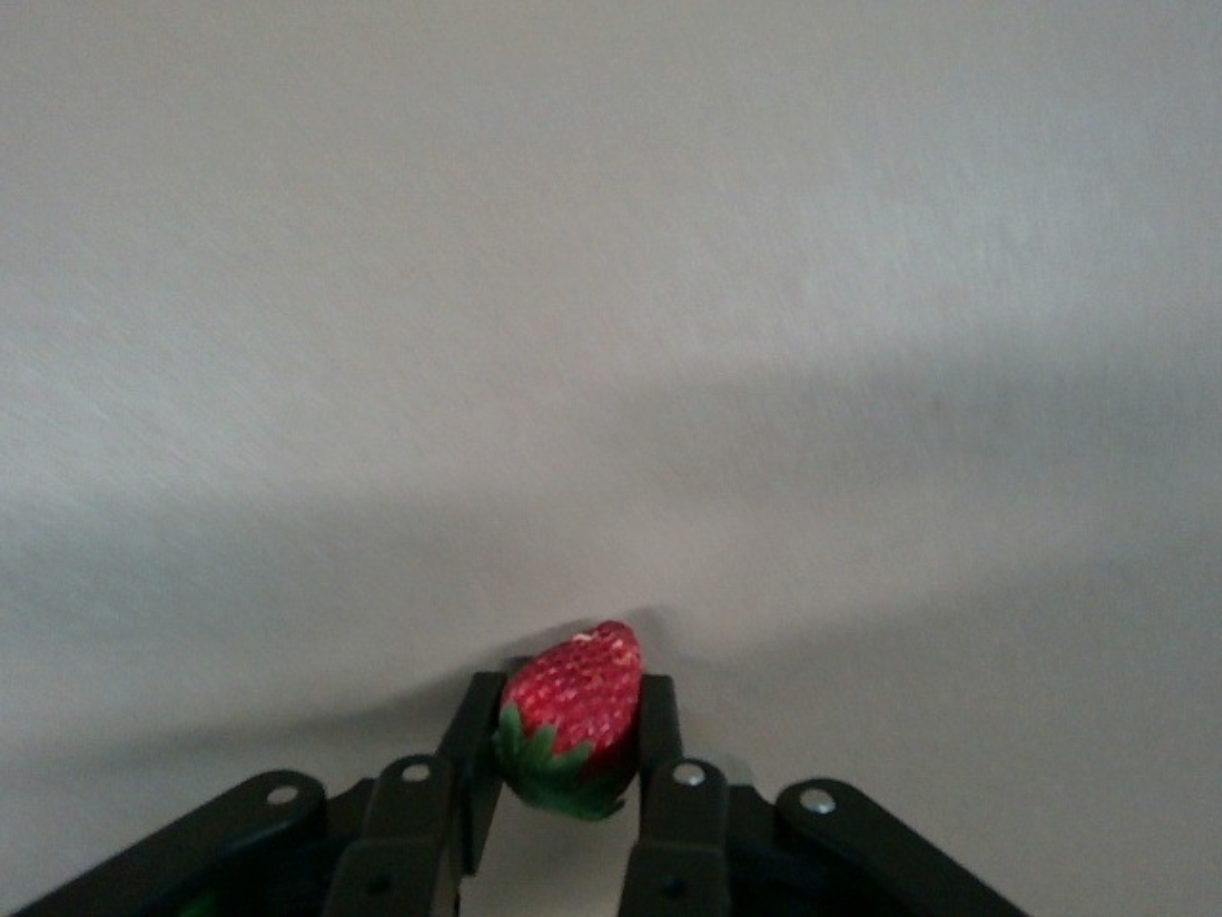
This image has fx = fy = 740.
grip width for the strawberry: 1.1 inches
